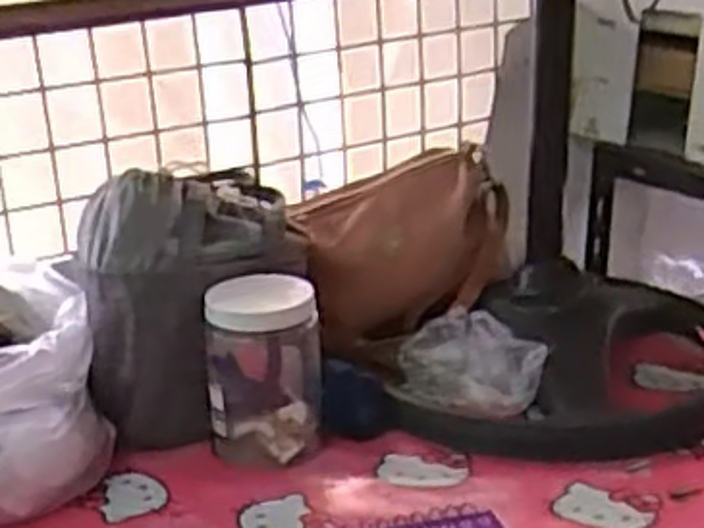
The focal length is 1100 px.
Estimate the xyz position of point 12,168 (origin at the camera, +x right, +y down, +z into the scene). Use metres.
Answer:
(-0.332, -0.094, 1.064)

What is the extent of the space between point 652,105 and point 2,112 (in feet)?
2.404

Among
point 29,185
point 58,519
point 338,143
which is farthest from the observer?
point 338,143

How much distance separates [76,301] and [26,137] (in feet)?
0.755

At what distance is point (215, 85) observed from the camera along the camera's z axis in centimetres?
115.2

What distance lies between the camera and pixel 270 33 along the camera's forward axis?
3.855 ft

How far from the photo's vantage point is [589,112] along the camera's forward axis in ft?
4.440

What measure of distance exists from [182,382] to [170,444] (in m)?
0.064

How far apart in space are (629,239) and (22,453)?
3.177 ft

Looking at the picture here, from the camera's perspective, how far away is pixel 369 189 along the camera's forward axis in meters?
1.173

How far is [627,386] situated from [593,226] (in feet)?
0.959

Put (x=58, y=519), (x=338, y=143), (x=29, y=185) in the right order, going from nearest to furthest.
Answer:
(x=58, y=519), (x=29, y=185), (x=338, y=143)

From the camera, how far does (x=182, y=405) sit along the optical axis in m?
0.996

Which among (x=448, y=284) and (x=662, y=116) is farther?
(x=662, y=116)

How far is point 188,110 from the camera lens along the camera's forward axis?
1.143 meters

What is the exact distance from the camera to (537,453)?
3.216 ft

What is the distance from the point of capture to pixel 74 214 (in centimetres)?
110.2

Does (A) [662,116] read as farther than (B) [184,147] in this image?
Yes

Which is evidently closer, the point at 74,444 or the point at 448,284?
the point at 74,444

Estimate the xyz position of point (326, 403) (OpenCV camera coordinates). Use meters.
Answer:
(-0.024, 0.134, 1.048)

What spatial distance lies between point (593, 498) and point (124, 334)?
430 mm

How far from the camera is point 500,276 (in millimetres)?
1174

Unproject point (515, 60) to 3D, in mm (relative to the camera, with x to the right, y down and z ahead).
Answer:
(177, -220, 1246)
